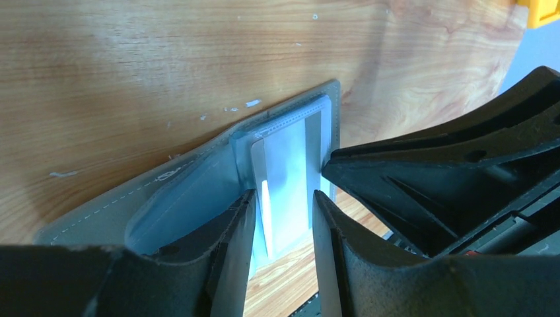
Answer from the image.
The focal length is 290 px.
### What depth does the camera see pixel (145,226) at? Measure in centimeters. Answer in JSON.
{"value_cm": 11.7}

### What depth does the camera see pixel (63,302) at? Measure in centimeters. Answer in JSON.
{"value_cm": 2.9}

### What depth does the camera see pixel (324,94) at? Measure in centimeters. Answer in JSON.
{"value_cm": 16.5}

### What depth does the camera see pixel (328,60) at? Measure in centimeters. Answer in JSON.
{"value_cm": 16.2}

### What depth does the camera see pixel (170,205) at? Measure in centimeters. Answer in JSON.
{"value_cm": 12.3}

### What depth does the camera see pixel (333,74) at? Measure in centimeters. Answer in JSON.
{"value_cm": 17.0}

